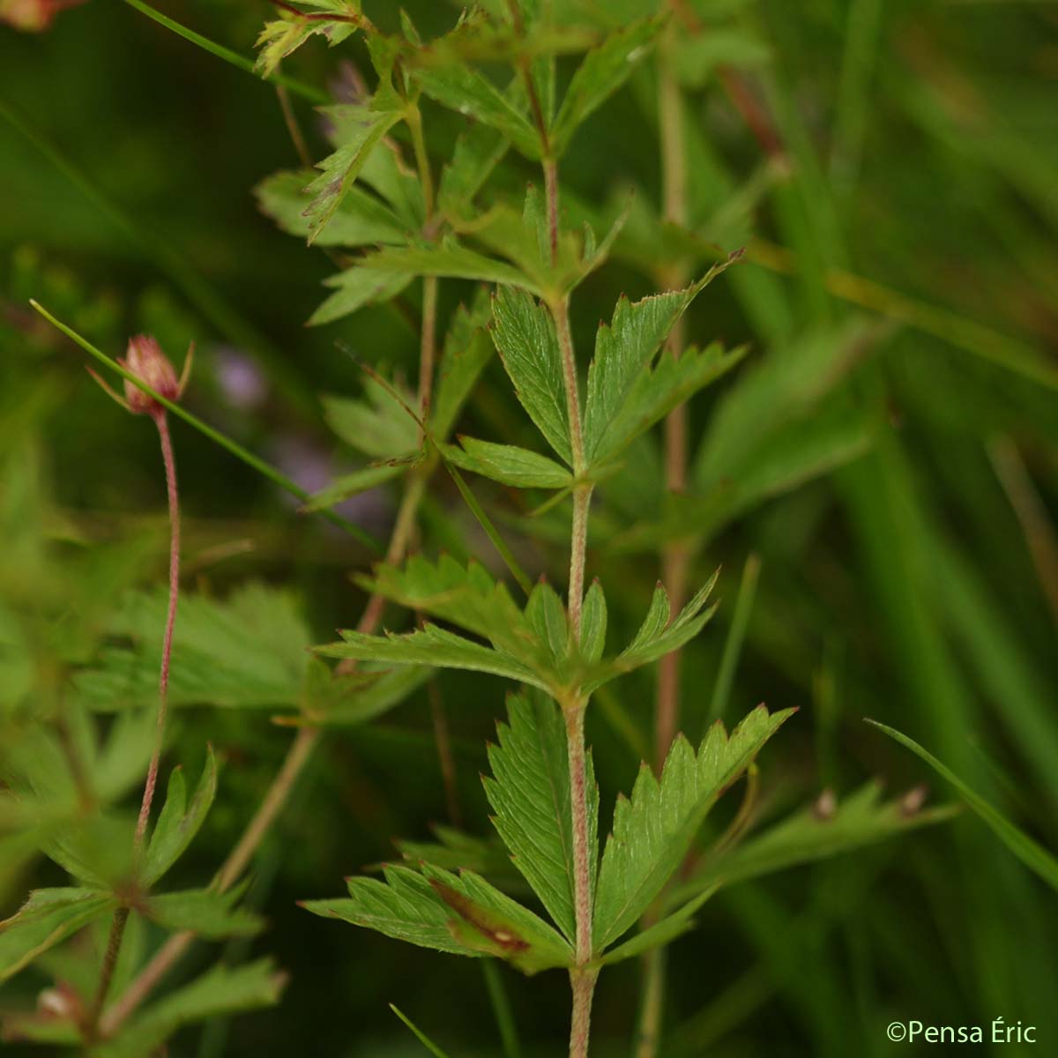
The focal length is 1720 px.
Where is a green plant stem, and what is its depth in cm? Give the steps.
Location: (211, 433)
Edge pixels: (30, 302), (379, 550)
Apparent span = √((379 - 30)² + (550 - 302)²) = 428 px
Actual span ≈ 3.2 cm
Distance = focal length × actual span / apparent span = 1720 × 3.2 / 428 = 12.9 cm
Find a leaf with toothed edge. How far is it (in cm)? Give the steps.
Location: (668, 820)
Edge pixels: (594, 949), (760, 705)
Apparent span = √((760 - 594)² + (949 - 705)²) = 295 px
Actual span ≈ 1.9 cm
Distance = focal length × actual span / apparent span = 1720 × 1.9 / 295 = 11.1 cm
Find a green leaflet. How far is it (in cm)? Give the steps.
Location: (808, 839)
Edge pixels: (666, 898), (949, 808)
Apparent span = √((949 - 666)² + (898 - 808)²) = 297 px
Actual span ≈ 2.2 cm
Distance = focal length × actual span / apparent span = 1720 × 2.2 / 297 = 12.7 cm
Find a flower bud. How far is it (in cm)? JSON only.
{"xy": [149, 375], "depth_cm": 12.0}
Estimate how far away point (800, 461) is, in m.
0.155
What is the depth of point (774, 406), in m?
0.160
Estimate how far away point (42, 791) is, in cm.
10.9
